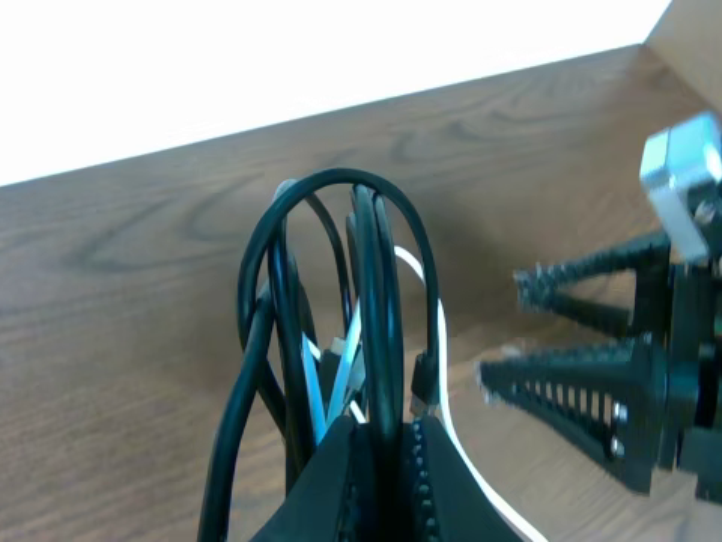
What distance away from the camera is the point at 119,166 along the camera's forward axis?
48.8 cm

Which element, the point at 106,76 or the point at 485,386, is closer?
the point at 485,386

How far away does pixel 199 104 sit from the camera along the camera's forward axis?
48.7 centimetres

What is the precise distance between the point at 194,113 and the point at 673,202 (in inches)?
17.76

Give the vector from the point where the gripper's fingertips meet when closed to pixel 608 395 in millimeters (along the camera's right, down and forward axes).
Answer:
(91, 14, 88)

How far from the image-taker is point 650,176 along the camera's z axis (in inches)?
6.64

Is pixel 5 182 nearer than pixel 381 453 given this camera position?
No

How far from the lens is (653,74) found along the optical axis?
754 millimetres

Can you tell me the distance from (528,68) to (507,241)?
0.331 m

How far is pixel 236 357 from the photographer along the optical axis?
1.332ft

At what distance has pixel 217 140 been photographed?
527 mm

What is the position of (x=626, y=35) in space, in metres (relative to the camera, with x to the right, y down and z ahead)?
(0.429, -0.381, 0.760)

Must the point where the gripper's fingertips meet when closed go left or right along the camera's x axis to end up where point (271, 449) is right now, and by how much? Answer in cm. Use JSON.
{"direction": "left", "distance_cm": 7.2}

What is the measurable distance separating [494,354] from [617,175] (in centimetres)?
33.1

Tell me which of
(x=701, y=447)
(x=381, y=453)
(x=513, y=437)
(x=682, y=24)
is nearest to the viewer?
(x=381, y=453)

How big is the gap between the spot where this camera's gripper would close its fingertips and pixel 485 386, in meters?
0.141

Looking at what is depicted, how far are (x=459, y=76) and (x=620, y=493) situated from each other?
51.8 centimetres

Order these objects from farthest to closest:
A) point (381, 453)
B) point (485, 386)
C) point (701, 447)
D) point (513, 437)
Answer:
point (513, 437) → point (485, 386) → point (701, 447) → point (381, 453)

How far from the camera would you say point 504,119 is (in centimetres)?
62.8

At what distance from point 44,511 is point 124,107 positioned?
329 millimetres

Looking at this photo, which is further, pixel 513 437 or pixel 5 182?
pixel 5 182

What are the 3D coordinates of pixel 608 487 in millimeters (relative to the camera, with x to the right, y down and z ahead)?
(207, 181, 395)

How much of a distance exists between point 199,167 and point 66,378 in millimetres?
231

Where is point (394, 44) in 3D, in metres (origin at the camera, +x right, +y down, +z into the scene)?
(0.039, -0.255, 0.547)

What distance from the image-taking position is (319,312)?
44.0cm

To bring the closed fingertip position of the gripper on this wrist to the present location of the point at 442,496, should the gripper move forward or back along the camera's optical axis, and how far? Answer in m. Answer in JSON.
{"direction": "back", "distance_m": 0.032}

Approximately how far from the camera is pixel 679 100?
72.8cm
